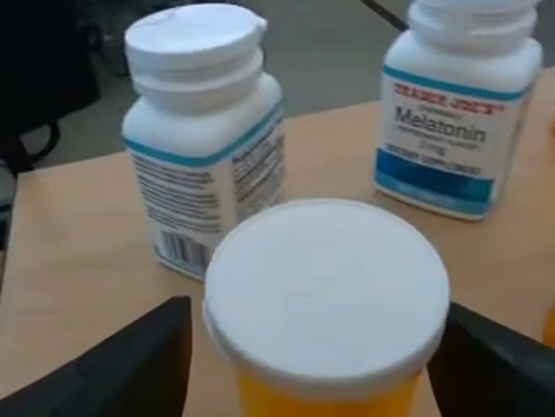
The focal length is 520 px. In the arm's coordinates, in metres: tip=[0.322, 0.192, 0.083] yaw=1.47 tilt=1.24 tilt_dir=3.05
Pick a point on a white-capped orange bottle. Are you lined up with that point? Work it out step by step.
White-capped orange bottle: at (327, 343)
Going straight down, the gripper lands at: (314, 324)
Gap right in the image ≈ 0.001 m
Gap up in the image ≈ -0.018 m
Image right, in the arm's axes = (cos(yaw), sin(yaw)) = (cos(1.47), sin(1.47)) = (0.101, 0.995)
Image up, in the arm's axes = (-sin(yaw), cos(yaw)) = (-0.995, 0.101)
Move = gap right × image right + gap up × image up = 0.001 × (0.101, 0.995) + (-0.018) × (-0.995, 0.101) = (0.018, -0.001) m
New position = tip + move = (0.322, 0.192) + (0.018, -0.001) = (0.340, 0.191) m
Distance to move = √(0.018² + (-0.001)²) = 0.018 m
Lined up (within 0.02 m)? 0.018 < 0.02, so yes
